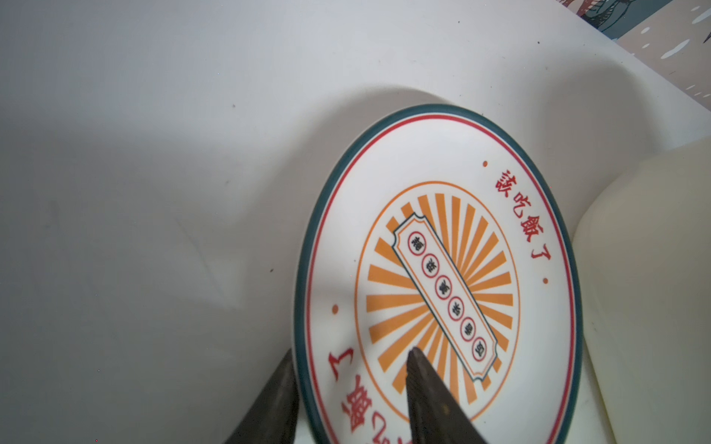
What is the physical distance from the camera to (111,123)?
0.08 m

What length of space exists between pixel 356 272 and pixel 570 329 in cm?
14.6

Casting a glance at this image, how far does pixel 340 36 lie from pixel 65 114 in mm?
112

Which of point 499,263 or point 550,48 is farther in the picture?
point 550,48

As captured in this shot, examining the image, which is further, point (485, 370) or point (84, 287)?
point (485, 370)

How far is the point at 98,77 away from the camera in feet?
0.27

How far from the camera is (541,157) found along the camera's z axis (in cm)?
19.7

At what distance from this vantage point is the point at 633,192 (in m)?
0.17

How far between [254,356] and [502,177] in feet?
0.52

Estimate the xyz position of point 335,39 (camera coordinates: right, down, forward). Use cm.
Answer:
(-1.0, -8.6, 12.5)

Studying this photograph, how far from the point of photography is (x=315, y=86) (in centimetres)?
11.7

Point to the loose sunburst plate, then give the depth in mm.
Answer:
[443,269], 131 mm

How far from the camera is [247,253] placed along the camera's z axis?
0.10 m

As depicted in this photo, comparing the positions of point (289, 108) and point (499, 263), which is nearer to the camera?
point (289, 108)

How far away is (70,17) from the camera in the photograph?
80 mm

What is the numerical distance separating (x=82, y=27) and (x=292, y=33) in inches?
2.89

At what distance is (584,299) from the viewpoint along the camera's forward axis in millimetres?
180

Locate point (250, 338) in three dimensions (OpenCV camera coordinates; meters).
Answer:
(-0.038, 0.040, 0.092)
